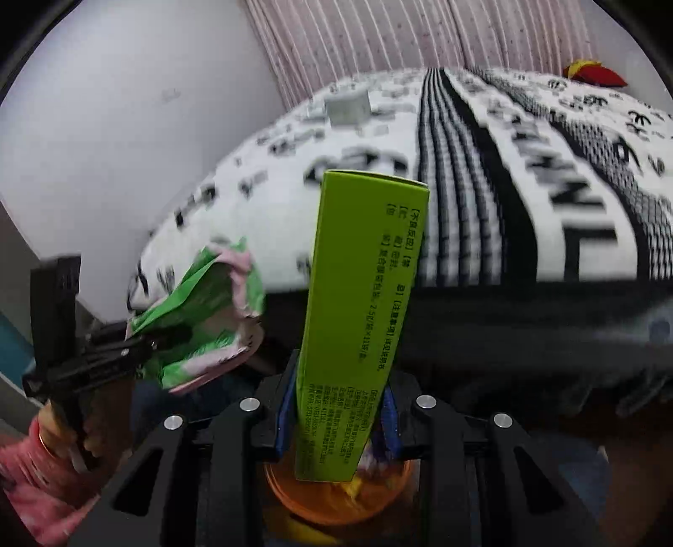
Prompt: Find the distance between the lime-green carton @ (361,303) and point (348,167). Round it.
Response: In the real scene, the lime-green carton @ (361,303) and point (348,167) are separated by 0.23 m, point to point.

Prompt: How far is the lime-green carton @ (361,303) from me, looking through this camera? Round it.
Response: The depth at the lime-green carton @ (361,303) is 0.08 m.

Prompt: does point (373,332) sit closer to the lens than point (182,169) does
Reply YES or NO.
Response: YES.

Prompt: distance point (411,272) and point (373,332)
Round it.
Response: The distance separating point (411,272) and point (373,332) is roughly 0.02 m.

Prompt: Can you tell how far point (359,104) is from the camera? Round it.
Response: The camera sees point (359,104) at a depth of 0.36 m.

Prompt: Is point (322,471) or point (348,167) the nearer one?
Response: Of the two, point (322,471) and point (348,167), the one nearest the camera is point (322,471).

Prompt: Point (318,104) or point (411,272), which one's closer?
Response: Comparing point (411,272) with point (318,104), the nearer to the camera is point (411,272).

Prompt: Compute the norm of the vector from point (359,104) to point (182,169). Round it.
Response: From point (359,104) to point (182,169) it is 1.44 m.

